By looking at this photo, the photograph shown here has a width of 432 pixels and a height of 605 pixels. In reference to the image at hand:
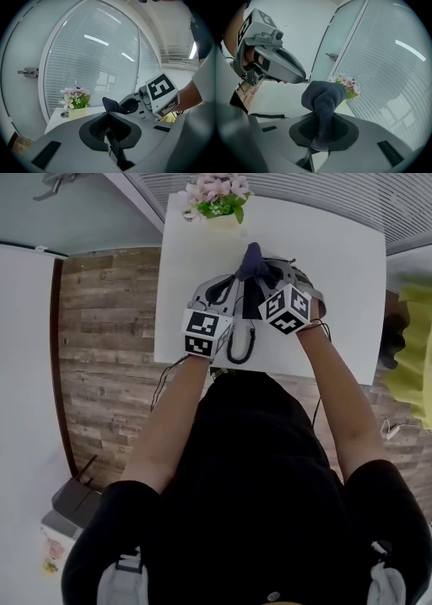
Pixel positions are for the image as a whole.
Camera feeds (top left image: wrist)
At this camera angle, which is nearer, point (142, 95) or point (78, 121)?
point (78, 121)

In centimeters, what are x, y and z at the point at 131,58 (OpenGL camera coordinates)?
(33.2, 39.4, -60.2)

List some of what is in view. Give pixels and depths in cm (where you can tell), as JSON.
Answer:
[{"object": "door handle", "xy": [28, 72]}, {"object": "cloth", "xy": [113, 105], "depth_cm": 14.7}]

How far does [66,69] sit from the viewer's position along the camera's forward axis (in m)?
0.307

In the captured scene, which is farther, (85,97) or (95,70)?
(95,70)

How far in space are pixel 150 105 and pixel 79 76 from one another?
0.438m

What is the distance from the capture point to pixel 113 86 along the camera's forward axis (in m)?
0.540

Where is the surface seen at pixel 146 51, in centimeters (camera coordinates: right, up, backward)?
(84.6, 77.7, -80.0)

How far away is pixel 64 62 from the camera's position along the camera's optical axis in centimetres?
28.9

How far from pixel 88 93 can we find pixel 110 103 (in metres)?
0.217

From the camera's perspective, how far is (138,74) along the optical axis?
0.722 m

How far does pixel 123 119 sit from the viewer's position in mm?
69

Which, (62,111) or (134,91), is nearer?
(62,111)

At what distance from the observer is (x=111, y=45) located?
0.433 meters

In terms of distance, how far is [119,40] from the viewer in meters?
0.465

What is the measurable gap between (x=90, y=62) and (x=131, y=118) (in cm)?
44.1

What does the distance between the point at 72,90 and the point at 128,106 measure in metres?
0.299

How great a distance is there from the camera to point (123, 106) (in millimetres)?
174
